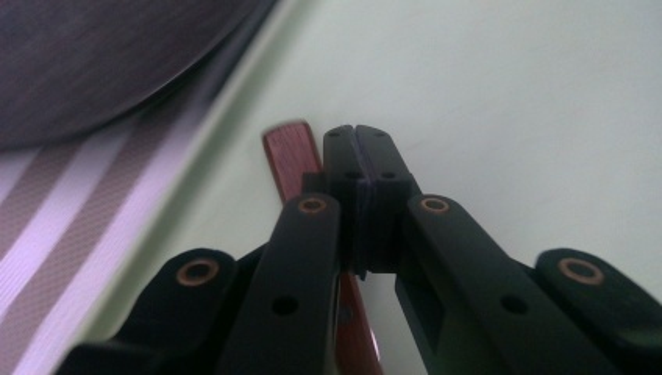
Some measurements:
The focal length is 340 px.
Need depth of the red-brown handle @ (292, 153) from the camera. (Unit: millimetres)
104
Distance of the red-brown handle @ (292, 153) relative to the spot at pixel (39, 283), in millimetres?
96
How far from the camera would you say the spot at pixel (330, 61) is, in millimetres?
119
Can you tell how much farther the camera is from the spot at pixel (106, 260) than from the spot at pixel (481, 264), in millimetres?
53
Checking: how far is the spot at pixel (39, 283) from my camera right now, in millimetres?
113
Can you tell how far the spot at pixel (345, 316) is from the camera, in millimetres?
97
